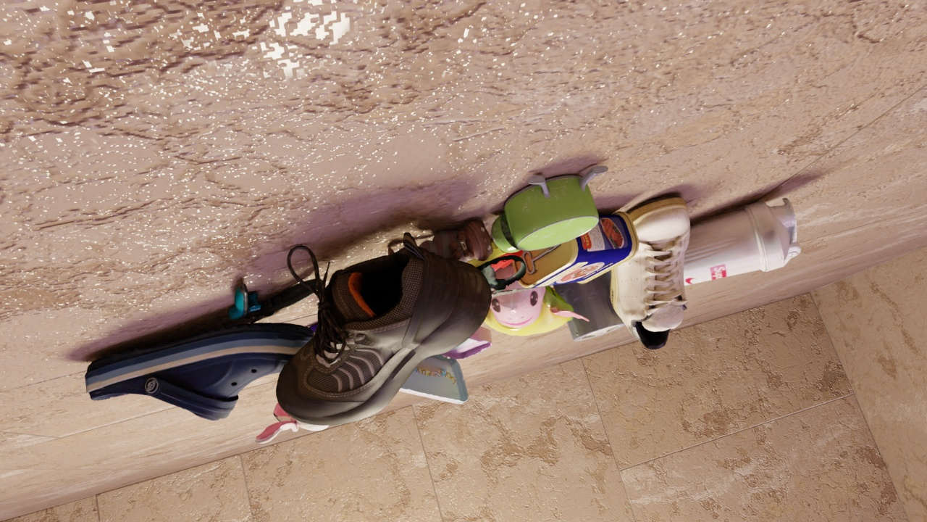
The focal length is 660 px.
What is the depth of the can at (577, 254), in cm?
75.1
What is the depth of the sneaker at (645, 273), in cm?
81.6
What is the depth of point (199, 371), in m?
0.67
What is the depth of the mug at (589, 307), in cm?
97.8
